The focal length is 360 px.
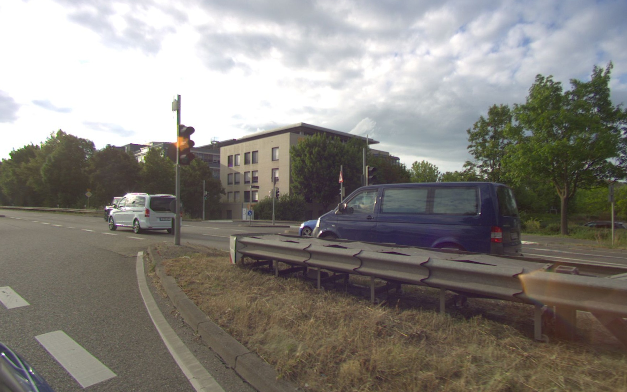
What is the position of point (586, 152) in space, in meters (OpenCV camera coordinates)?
(15.56, -2.42, 20.60)

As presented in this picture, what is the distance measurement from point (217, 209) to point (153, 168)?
513 inches

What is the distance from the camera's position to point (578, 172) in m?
22.3

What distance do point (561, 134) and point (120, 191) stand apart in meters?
45.4

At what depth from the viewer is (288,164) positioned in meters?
56.7

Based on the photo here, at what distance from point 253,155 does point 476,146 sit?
37.8 m

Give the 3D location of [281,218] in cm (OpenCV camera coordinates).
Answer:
(-404, 281, 4556)

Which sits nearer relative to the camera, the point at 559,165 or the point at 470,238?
the point at 470,238

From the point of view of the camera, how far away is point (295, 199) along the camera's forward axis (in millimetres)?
57591

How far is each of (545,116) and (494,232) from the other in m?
19.2

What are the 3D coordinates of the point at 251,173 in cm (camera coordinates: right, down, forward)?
(-1116, -394, 6370)

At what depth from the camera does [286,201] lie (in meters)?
47.6

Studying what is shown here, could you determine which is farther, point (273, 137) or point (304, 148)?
point (273, 137)

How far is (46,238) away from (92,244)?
12.3 ft

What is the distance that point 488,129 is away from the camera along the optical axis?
3667cm

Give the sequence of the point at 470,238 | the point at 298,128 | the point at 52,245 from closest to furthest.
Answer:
1. the point at 470,238
2. the point at 52,245
3. the point at 298,128

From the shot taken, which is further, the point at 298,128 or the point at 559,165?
the point at 298,128

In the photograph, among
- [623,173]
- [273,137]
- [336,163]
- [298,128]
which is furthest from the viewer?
[273,137]

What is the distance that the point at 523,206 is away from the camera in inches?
246

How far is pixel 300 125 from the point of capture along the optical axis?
61.6 meters

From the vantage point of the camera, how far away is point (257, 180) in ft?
213

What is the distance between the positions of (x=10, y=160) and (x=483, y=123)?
8970 centimetres

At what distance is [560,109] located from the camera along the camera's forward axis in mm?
20872
